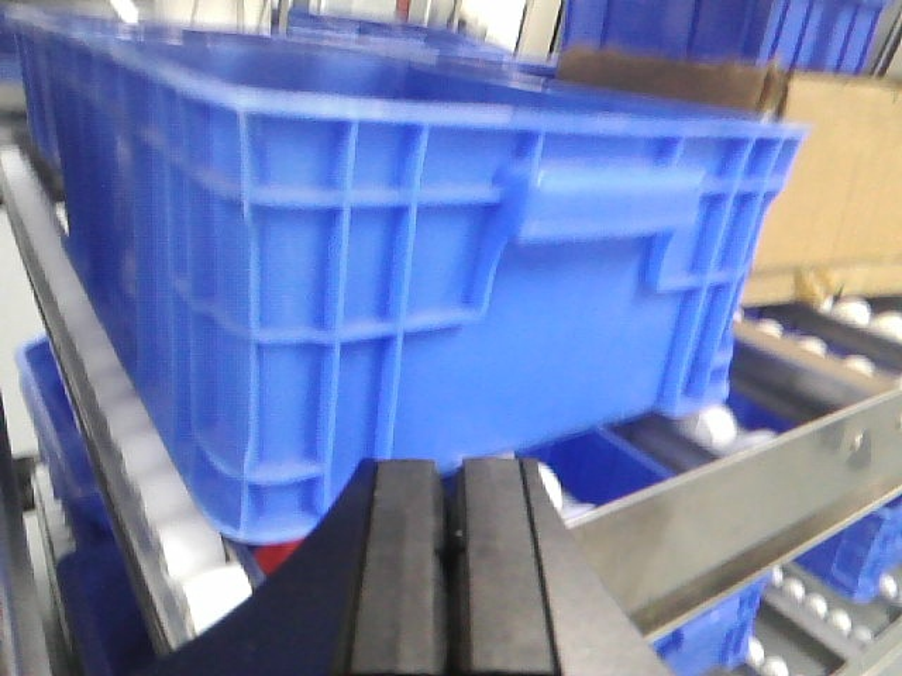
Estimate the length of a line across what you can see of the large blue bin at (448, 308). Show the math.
True span ≈ 40.0 cm
Edge pixels: (90, 273), (731, 337)
Span in pixels = √((731 - 90)² + (337 - 273)²) = 644 px
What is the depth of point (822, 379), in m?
0.476
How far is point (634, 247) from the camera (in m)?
0.341
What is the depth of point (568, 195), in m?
0.274
